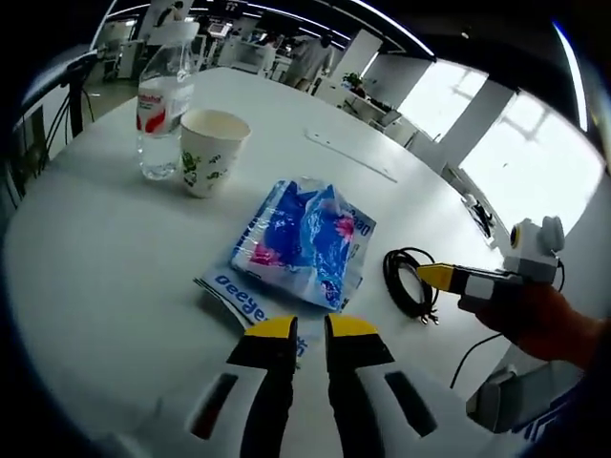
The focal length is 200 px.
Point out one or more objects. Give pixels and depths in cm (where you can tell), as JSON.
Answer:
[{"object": "white table", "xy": [105, 277]}, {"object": "paper cup", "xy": [212, 148], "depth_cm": 15.1}, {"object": "coiled black cable", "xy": [409, 281]}, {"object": "water bottle", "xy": [162, 95]}, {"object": "blue plastic packet", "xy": [305, 239], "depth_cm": 17.8}, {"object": "thin white strip", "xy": [348, 155], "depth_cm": 47.7}]

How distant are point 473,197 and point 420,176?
1.064 m

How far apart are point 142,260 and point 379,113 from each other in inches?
147.50

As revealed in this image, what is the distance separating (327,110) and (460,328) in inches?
34.05

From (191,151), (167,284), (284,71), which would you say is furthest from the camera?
(284,71)

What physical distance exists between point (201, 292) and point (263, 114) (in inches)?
16.71

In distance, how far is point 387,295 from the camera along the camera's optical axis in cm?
23.4

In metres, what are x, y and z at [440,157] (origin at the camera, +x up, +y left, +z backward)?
(0.654, -1.211, -1.524)

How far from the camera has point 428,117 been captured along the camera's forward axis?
115.04 inches

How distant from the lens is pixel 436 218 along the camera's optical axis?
1.728ft

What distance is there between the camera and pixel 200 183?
0.179 meters

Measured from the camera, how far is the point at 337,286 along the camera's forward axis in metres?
0.194

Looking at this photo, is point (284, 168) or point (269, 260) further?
point (284, 168)

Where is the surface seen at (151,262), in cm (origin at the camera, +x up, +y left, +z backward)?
(-3.0, 13.8, -13.0)

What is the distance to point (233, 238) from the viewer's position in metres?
0.189

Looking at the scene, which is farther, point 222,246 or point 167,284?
point 222,246

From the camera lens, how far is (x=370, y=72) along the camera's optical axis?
4.630 m

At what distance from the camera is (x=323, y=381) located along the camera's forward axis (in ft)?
0.446
